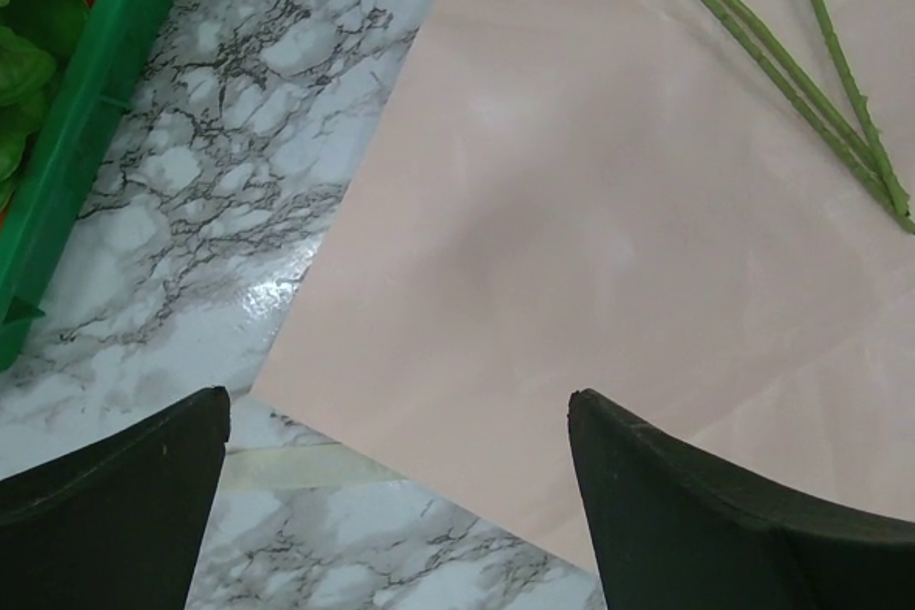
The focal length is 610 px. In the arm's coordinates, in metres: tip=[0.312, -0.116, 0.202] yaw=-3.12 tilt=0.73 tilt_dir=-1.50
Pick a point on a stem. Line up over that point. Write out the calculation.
Stem: at (824, 16)
Where the gripper would land: (427, 309)
Error right in the picture ≈ 0.193 m
Error up in the picture ≈ 0.144 m
Picture right, in the arm's axes = (cos(yaw), sin(yaw)) = (cos(-3.12), sin(-3.12)) = (-1.000, -0.022)
Picture up, in the arm's axes = (-sin(yaw), cos(yaw)) = (0.022, -1.000)
Move = error right * picture right + error up * picture up = 0.193 * (-1.000, -0.022) + 0.144 * (0.022, -1.000) = (-0.190, -0.148) m
New position = tip + move = (0.312, -0.116) + (-0.190, -0.148) = (0.122, -0.264) m
Distance to move = sqrt((-0.190)^2 + (-0.148)^2) = 0.241 m
Lined up already (within 0.02 m)? 0.241 >= 0.02, so no
